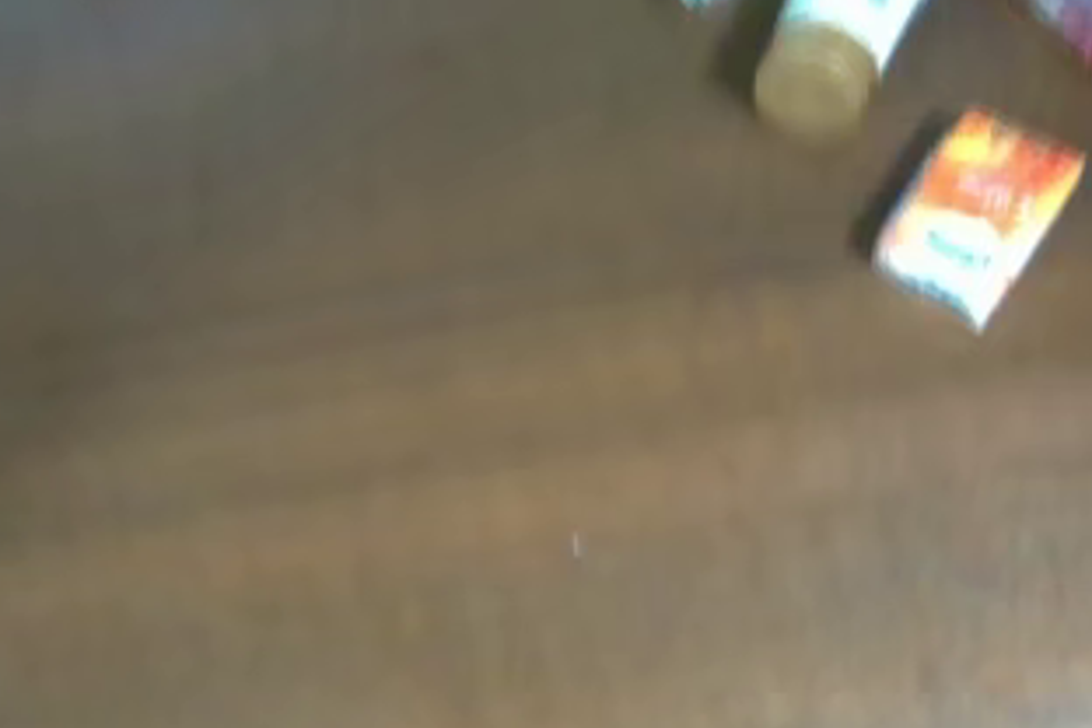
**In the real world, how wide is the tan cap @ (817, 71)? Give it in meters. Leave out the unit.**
0.049

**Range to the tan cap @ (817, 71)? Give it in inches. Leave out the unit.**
19.2

